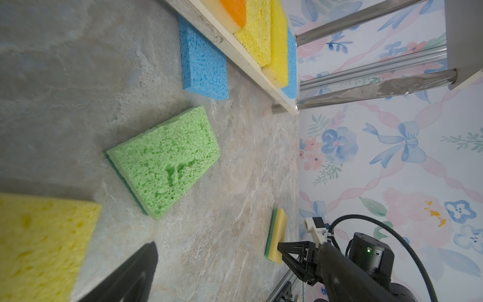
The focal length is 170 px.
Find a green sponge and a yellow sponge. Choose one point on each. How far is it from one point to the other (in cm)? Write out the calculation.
Green sponge: at (167, 159), depth ~ 17.3 cm
Yellow sponge: at (39, 245), depth ~ 10.3 cm
Gap across the image ~ 6.9 cm
Depth gap = 17.3 - 10.3 = 7.0 cm
Total distance = sqrt(gap across the image**2 + depth gap**2) = sqrt(6.9**2 + 7.0**2) = 9.8 cm
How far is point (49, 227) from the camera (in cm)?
10.7
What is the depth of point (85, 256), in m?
0.13
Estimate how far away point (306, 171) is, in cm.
77.9
